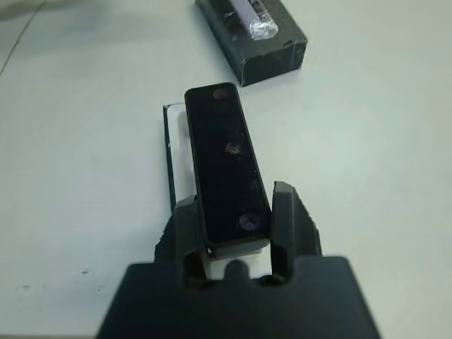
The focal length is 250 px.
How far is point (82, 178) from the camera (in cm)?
17.8
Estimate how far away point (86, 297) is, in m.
0.15
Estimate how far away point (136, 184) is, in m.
0.18
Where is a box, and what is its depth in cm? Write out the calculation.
Location: (262, 41)
Edges: (218, 42), (283, 7)
Size in pixels = √((283 - 218)² + (42 - 7)²) = 74 px
Physical size ≈ 5.9 cm
Depth = focal length × physical size / size in pixels = 250 × 5.9 / 74 = 19.9 cm
